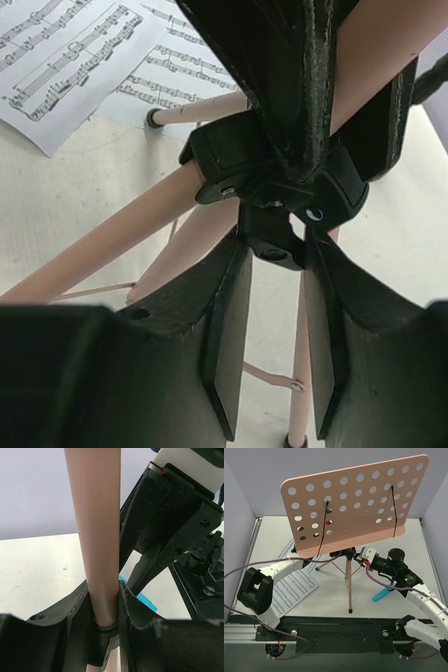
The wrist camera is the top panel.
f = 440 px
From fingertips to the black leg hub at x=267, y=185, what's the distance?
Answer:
About 1.0 inches straight-line.
